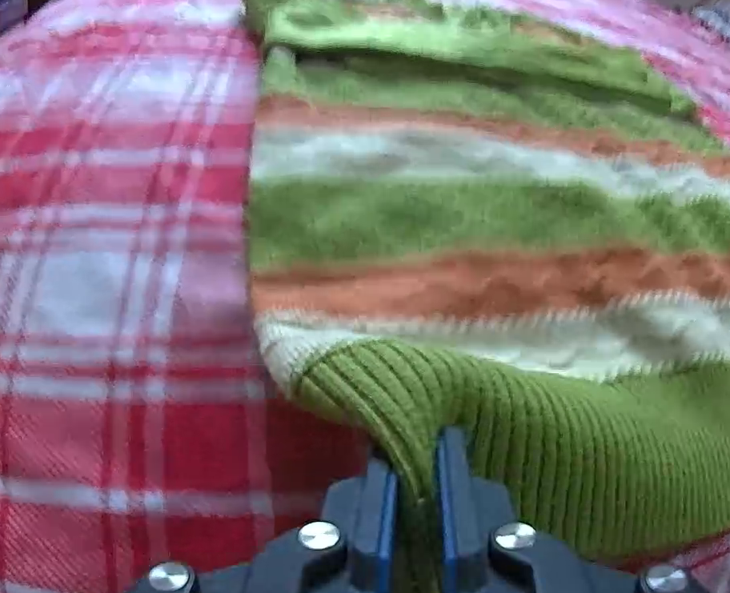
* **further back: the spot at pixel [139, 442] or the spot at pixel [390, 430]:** the spot at pixel [139, 442]
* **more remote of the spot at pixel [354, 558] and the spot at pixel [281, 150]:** the spot at pixel [281, 150]
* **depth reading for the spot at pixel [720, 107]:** 0.456 metres
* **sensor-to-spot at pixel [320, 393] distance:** 0.122 metres
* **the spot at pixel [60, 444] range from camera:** 0.142 metres
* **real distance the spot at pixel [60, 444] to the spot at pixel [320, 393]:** 0.102 metres
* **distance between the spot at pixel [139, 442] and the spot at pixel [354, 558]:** 0.107 metres
